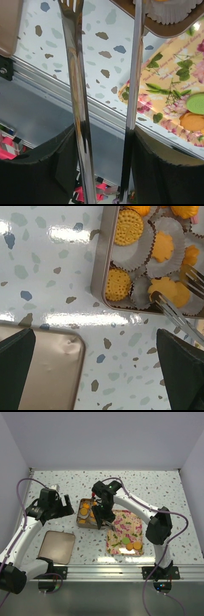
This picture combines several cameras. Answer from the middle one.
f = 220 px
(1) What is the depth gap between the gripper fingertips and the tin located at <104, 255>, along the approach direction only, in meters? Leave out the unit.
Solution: 0.136
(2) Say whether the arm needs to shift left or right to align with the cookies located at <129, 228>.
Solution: right
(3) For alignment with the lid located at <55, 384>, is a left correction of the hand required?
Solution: Yes.
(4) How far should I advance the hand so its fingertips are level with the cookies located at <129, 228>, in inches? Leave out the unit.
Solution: 7.1
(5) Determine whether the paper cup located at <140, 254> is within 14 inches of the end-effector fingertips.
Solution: Yes.
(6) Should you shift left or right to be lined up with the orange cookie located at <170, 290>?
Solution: right
